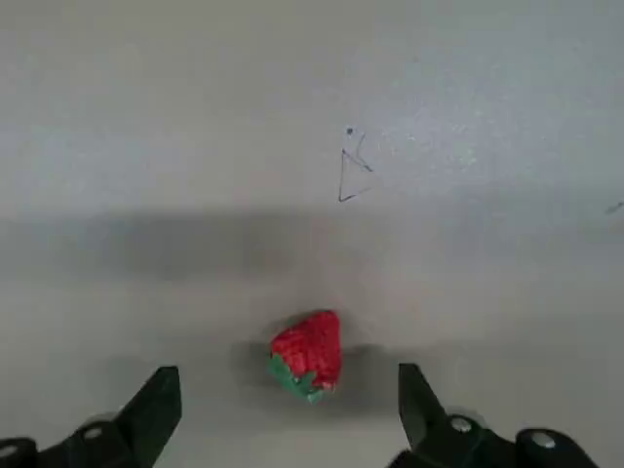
Q: Determine whether the surface at column 292, row 404 is positioned at a distance of less than 76 mm from the camera. Return a boolean.
A: False
Q: How far off is the surface at column 511, row 111 from whoever took this picture? Measure in millimeters.
A: 159 mm.
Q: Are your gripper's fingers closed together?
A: No, your gripper's fingers are spread apart.
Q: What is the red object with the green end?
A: It looks like a toy strawberry.
Q: What's the range from the camera to the strawberry @ column 307, row 356? Measure in millimeters.
A: 152 mm.
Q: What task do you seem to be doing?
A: You seem to be lining up your open gripper to pick up the object lying between its fingers.
Q: Distance from camera to the surface at column 432, row 431: does it exceed 50 mm? Return a boolean.
A: True
